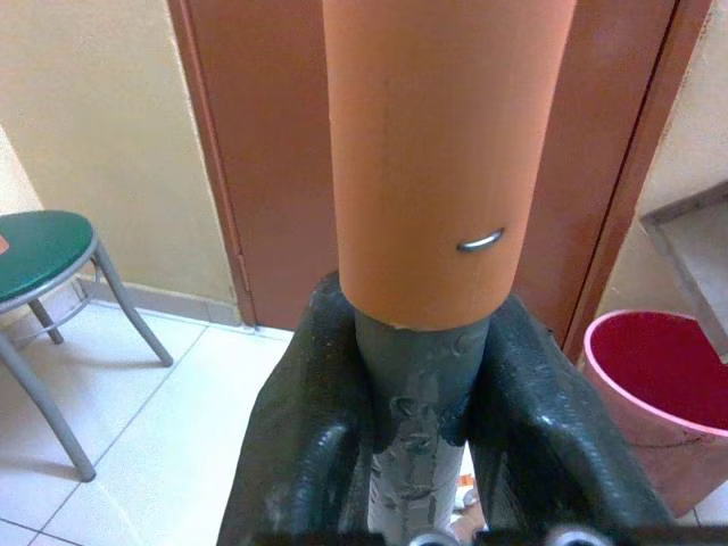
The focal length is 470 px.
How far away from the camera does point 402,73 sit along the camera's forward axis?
0.058 metres

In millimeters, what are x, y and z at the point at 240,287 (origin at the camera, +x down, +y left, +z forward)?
(32, 325, 1183)

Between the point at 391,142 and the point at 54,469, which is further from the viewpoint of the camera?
the point at 54,469

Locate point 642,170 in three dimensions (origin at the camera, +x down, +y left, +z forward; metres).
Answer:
(-0.180, -0.470, 0.784)

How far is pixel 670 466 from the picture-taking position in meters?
0.717

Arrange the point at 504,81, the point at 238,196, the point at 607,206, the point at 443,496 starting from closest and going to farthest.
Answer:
the point at 504,81
the point at 443,496
the point at 607,206
the point at 238,196

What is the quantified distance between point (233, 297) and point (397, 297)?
121.6 cm

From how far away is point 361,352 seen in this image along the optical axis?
0.228 feet

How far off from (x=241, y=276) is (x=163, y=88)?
46.1 centimetres

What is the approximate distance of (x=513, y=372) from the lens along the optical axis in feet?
0.206

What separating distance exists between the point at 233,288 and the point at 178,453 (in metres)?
0.415

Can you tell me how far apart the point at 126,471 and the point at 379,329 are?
1.056 m

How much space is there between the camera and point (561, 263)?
92.9 centimetres

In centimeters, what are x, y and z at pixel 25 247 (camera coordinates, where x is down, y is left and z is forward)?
(-5.3, 64.8, 86.9)

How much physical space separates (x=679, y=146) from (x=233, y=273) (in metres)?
0.965

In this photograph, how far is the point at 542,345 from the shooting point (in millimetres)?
67

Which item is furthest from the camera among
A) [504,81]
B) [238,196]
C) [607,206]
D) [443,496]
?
[238,196]

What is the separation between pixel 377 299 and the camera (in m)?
0.061

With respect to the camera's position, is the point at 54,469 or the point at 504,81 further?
the point at 54,469

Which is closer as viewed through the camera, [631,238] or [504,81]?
[504,81]

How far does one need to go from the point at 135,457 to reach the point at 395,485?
40.90 inches

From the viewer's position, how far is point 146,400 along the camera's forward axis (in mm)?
1057

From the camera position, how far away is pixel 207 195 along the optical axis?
104.8 cm
